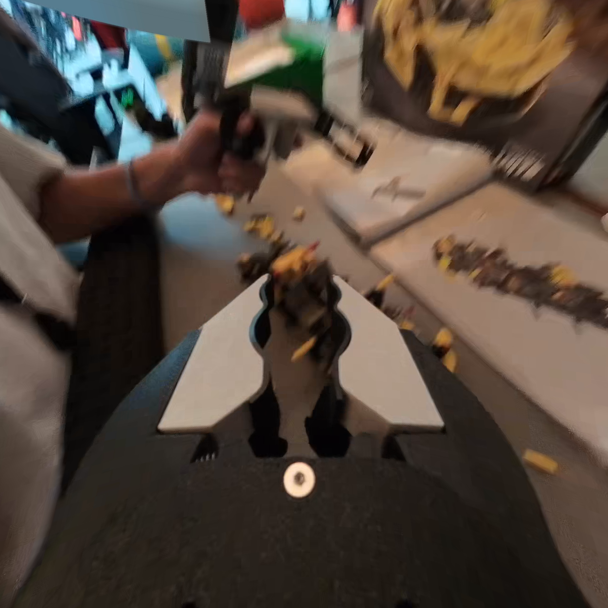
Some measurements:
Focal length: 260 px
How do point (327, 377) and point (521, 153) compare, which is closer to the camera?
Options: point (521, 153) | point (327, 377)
point (327, 377)
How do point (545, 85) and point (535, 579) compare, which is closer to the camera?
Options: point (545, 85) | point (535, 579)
point (535, 579)
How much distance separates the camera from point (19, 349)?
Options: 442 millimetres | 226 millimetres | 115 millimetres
226 millimetres
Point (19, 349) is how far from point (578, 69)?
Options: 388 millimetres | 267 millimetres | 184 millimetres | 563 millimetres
563 millimetres
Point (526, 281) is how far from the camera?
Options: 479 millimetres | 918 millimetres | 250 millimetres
250 millimetres
